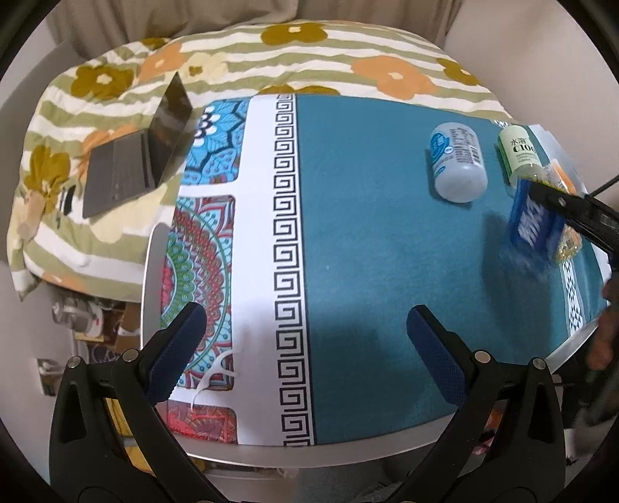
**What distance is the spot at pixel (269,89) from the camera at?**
~57.4 cm

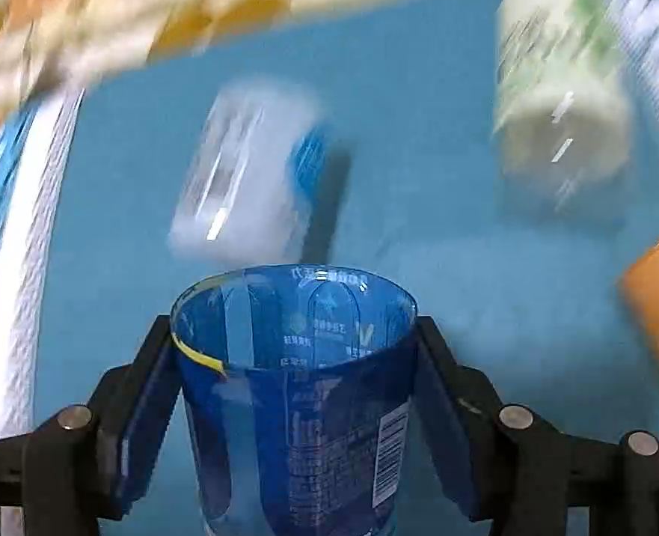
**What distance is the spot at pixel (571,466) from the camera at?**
~7.2 cm

